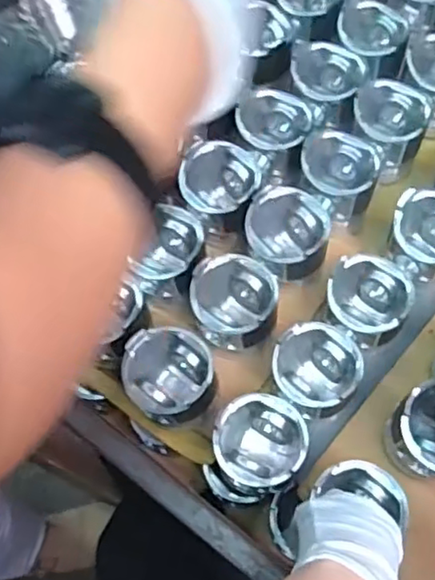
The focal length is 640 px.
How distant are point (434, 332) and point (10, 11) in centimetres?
47.2

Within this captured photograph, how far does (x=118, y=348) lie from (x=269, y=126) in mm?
312

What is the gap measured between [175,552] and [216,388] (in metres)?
0.181

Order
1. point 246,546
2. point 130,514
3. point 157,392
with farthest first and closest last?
point 130,514
point 157,392
point 246,546

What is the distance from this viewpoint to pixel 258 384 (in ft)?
2.142

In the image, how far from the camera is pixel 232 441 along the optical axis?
23.61 inches

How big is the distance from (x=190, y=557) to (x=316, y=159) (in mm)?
451

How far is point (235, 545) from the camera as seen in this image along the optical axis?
427 millimetres

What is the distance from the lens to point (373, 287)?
64.8 cm

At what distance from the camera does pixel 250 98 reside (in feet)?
2.363

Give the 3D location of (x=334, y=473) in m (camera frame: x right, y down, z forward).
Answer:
(0.101, 0.159, 0.533)

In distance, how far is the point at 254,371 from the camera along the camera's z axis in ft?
2.142

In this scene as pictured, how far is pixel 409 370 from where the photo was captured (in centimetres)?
64.6

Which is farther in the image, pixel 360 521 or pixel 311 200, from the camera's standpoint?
pixel 311 200

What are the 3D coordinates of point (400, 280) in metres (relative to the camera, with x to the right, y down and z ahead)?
(0.180, -0.008, 0.616)

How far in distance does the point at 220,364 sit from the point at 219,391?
2.7 centimetres

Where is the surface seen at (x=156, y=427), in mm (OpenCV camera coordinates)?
(-60, 137, 629)

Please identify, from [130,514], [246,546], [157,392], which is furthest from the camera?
[130,514]

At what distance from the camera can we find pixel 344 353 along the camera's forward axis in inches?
23.52

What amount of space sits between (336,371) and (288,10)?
1.420 ft

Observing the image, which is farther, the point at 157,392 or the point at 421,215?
the point at 421,215

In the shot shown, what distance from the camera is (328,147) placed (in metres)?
0.697

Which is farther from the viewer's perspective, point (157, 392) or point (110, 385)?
point (110, 385)
